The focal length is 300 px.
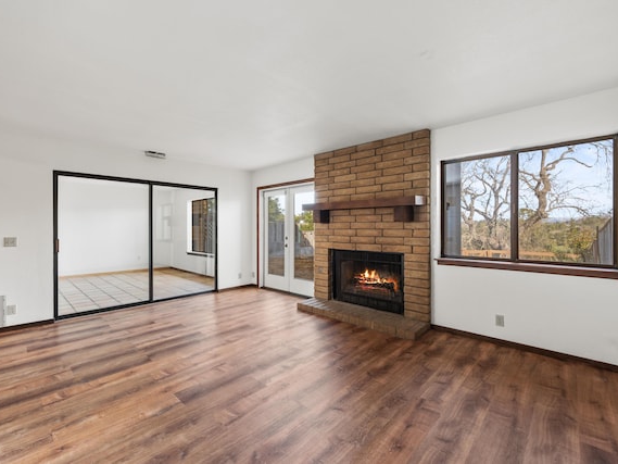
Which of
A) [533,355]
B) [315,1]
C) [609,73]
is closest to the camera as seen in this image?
[315,1]

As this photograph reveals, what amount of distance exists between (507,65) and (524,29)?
0.44 m

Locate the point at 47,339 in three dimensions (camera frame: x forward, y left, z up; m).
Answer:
(3.31, 2.96, -1.22)

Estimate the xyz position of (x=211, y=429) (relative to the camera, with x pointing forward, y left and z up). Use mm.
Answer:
(1862, 613, -1236)

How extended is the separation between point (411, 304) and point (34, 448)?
367 cm

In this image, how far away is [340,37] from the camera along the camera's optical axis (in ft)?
6.33

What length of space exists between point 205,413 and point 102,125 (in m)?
3.32

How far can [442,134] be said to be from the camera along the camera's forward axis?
3.72 m

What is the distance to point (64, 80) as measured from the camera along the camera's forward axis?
2.40 meters

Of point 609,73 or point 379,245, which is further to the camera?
point 379,245

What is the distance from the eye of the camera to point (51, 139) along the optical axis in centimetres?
387

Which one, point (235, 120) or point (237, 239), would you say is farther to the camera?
point (237, 239)

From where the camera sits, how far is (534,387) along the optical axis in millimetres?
2447

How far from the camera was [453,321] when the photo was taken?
3.65 meters

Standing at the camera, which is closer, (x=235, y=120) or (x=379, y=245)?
(x=235, y=120)

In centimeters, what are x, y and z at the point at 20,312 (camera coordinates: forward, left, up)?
(364, 361, -101)

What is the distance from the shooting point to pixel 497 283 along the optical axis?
3329 mm

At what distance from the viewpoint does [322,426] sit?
75.6 inches

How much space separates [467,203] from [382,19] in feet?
8.40

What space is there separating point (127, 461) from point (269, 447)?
761 millimetres

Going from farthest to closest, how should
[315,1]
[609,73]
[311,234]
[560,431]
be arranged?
[311,234] > [609,73] > [560,431] > [315,1]

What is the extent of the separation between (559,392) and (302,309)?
295cm

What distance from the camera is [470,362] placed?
2.89 metres
